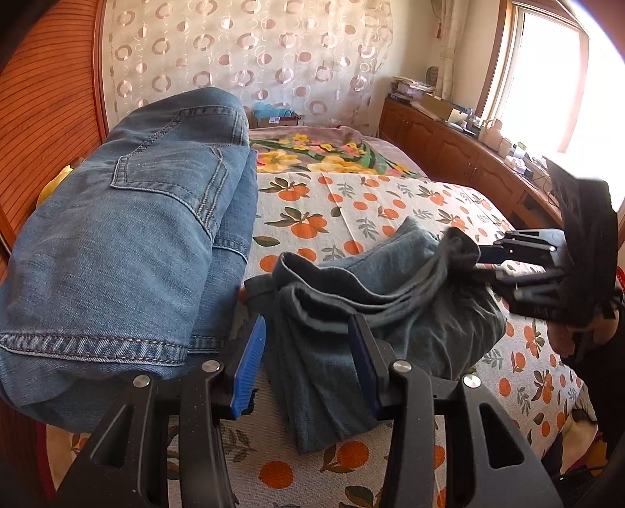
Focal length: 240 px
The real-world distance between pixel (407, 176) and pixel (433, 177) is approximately 64.6 centimeters.
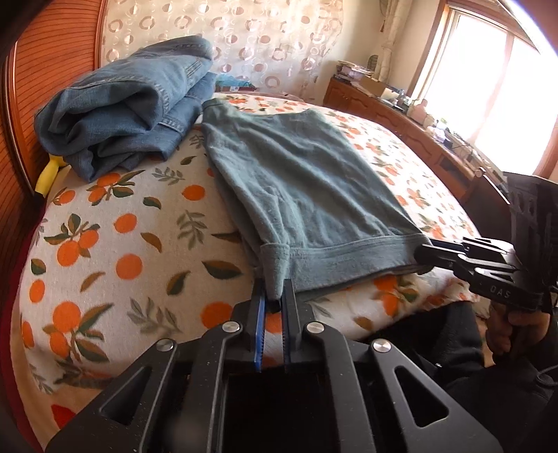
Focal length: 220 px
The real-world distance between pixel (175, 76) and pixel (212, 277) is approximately 18.9 centimeters.
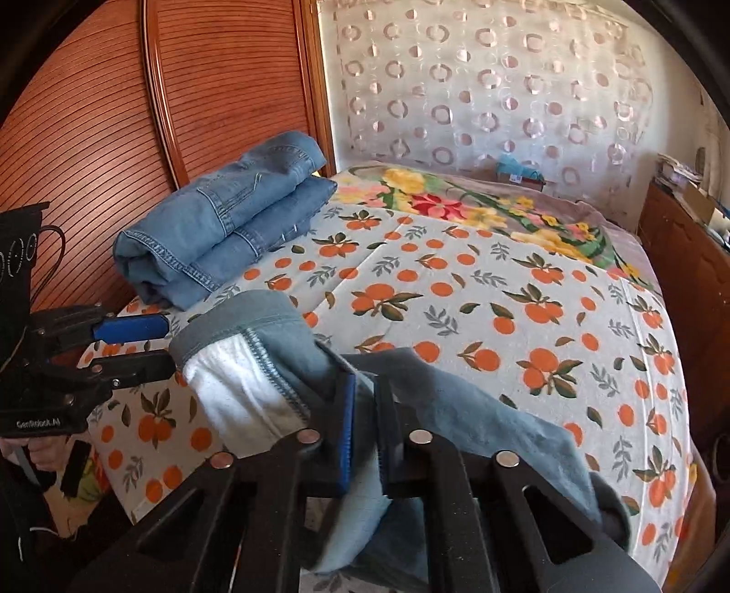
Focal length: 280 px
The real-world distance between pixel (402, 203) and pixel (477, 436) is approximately 87.4 centimeters.
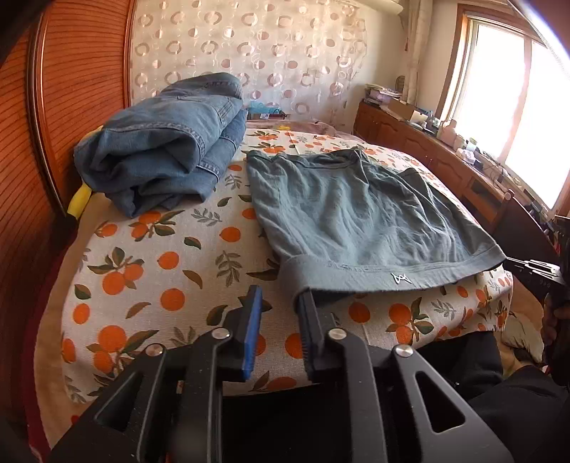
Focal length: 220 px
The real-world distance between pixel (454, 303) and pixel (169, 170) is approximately 30.7 centimeters.
